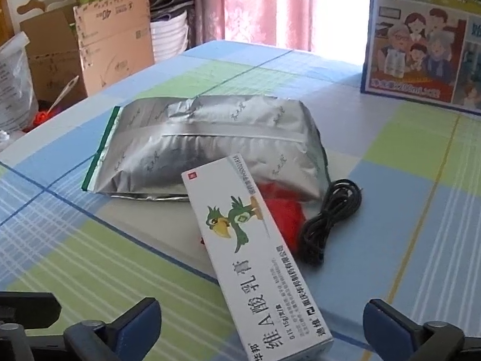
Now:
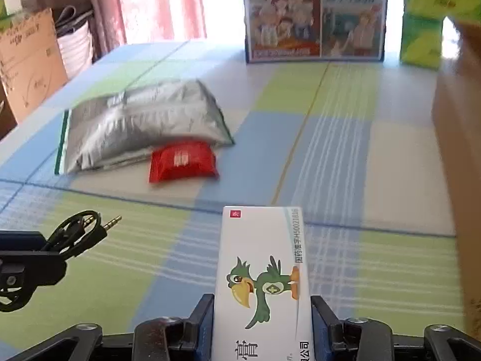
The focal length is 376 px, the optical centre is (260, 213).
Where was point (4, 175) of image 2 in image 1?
[27, 171]
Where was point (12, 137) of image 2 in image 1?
[52, 124]
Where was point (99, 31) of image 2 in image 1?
[197, 24]
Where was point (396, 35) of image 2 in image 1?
out of view
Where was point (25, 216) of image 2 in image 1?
[30, 237]
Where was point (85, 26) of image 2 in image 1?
[183, 15]
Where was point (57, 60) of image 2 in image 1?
[146, 45]
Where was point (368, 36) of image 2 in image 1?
out of view
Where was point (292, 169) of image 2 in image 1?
[412, 268]
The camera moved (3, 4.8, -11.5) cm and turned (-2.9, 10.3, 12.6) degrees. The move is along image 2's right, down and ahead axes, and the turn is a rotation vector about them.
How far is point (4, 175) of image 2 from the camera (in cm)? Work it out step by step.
In image 1: (27, 171)
Lens distortion: too large to triangulate
Depth by eye ≈ 38.6 cm
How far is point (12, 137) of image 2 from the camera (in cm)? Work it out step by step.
In image 1: (52, 124)
Lens distortion: too large to triangulate
Depth by eye ≈ 45.3 cm
